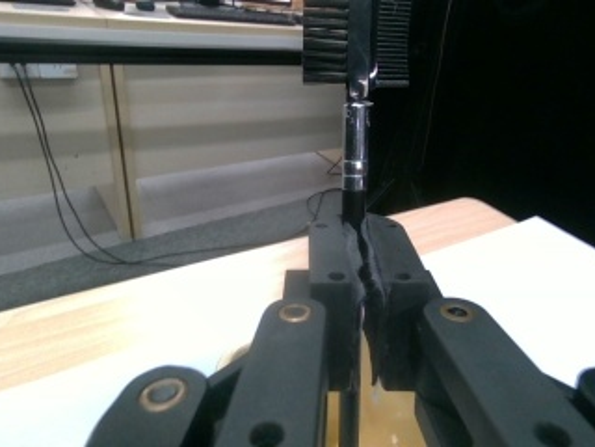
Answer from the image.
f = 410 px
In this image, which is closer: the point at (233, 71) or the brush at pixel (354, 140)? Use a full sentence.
Of the brush at pixel (354, 140) and the point at (233, 71), the one nearer the lens is the brush at pixel (354, 140).
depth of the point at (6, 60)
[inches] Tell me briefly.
The point at (6, 60) lies at roughly 28.0in from the camera.
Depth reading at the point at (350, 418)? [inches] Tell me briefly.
From the lens, the point at (350, 418) is about 3.7in away.
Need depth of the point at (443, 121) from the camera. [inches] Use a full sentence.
In this image, the depth of the point at (443, 121) is roughly 52.6in.
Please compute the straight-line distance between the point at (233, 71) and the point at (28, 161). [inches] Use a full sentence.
A string stretched from the point at (233, 71) to the point at (28, 161) would measure 26.0in.
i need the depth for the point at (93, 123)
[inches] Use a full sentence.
The photo places the point at (93, 123) at a depth of 47.1in.
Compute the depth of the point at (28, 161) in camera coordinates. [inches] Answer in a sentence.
The distance from the camera to the point at (28, 161) comes out to 44.7in.
